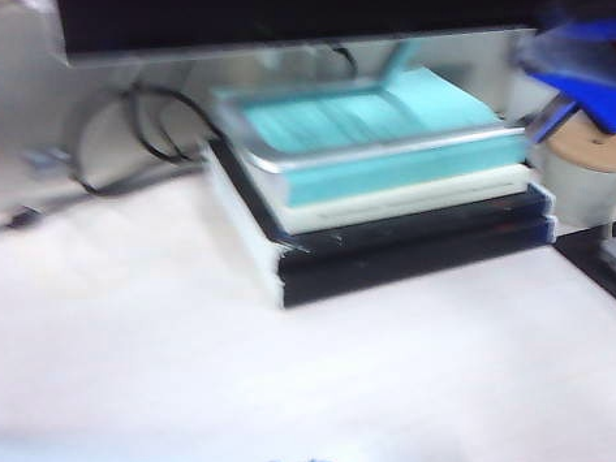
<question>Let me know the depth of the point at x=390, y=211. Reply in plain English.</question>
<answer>The point at x=390, y=211 is at a depth of 0.523 meters.</answer>
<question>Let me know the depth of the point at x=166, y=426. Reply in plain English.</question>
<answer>The point at x=166, y=426 is at a depth of 0.391 meters.</answer>
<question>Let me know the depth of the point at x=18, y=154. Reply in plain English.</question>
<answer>The point at x=18, y=154 is at a depth of 0.612 meters.</answer>
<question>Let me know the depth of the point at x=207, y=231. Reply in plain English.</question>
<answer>The point at x=207, y=231 is at a depth of 0.573 meters.</answer>
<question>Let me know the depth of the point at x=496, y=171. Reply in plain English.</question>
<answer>The point at x=496, y=171 is at a depth of 0.563 meters.</answer>
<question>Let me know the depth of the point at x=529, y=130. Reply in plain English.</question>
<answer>The point at x=529, y=130 is at a depth of 0.325 meters.</answer>
